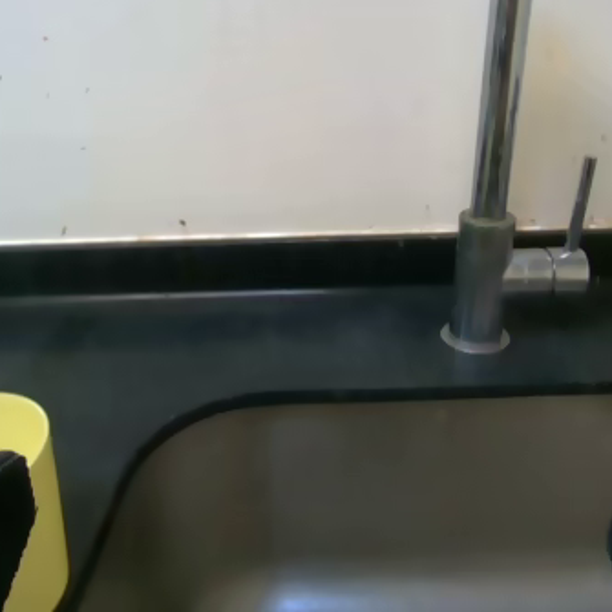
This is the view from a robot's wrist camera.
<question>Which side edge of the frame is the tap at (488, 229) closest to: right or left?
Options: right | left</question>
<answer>right</answer>
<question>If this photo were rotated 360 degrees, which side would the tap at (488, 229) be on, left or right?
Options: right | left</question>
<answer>right</answer>
